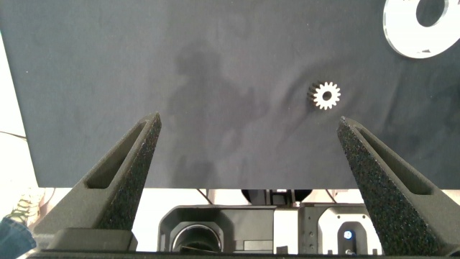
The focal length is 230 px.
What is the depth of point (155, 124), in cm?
12.0
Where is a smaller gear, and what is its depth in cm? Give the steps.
Location: (323, 92)
Endpoints: (309, 97), (340, 94)
Span in pixels = sqrt((340 - 309)^2 + (97 - 94)^2) = 31 px
True span: about 4.5 cm
Depth = focal length * true span / span in pixels = 230 * 4.5 / 31 = 33.4 cm
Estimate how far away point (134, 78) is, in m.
0.34
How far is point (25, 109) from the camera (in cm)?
33.8
